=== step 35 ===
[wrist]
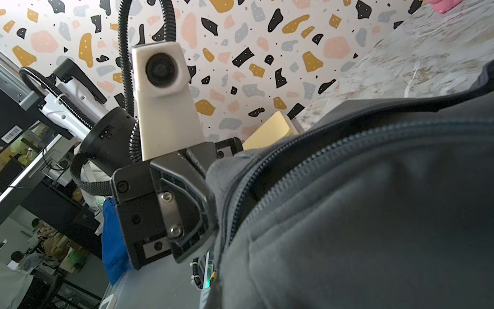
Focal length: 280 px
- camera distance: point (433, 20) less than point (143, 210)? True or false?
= false
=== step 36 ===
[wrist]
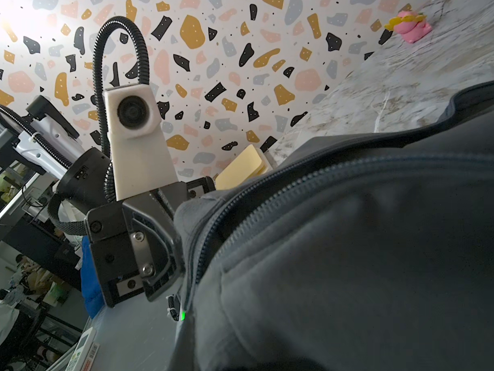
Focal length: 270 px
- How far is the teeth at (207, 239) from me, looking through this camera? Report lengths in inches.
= 4.0
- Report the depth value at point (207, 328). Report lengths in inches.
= 2.9
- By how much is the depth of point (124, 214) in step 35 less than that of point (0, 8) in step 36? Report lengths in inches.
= 12.9
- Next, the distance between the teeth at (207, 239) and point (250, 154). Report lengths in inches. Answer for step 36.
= 20.9
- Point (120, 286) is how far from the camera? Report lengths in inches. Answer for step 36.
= 7.4
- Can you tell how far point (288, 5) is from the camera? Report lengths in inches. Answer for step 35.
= 24.4
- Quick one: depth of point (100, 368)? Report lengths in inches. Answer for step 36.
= 22.0
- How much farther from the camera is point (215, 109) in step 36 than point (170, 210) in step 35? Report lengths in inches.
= 19.5
